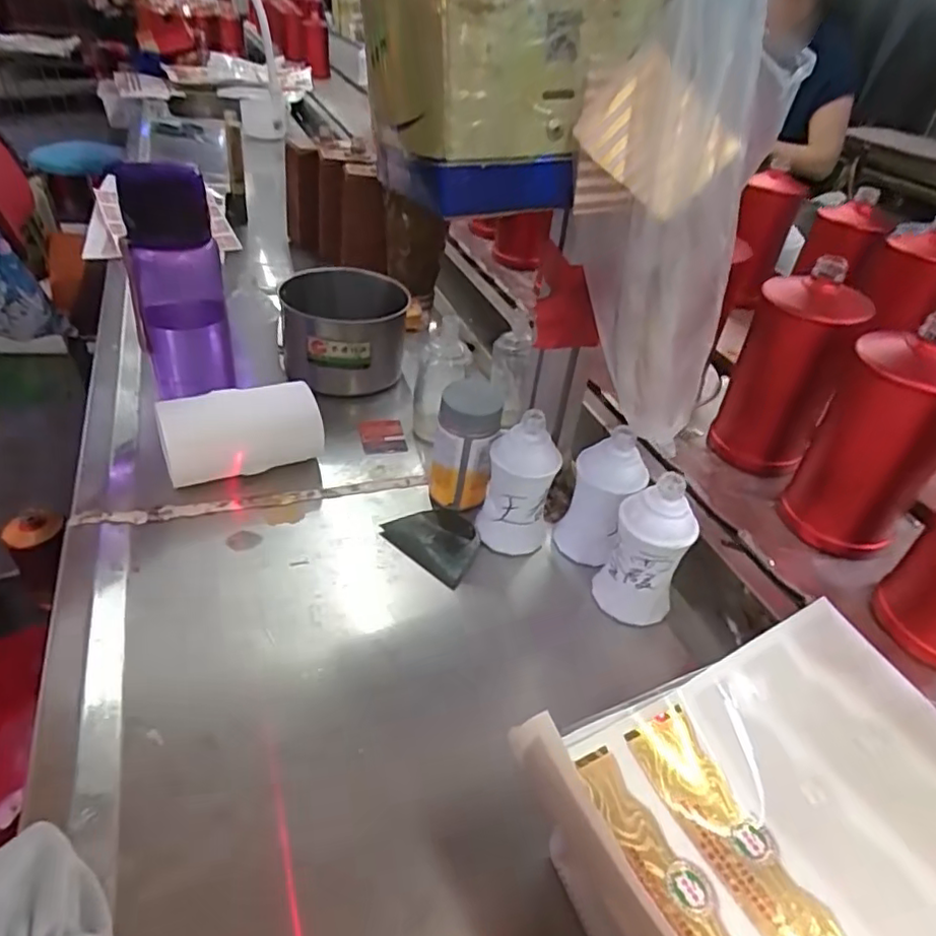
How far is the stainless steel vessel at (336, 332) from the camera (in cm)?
70.1
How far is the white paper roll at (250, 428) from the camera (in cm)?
55.7
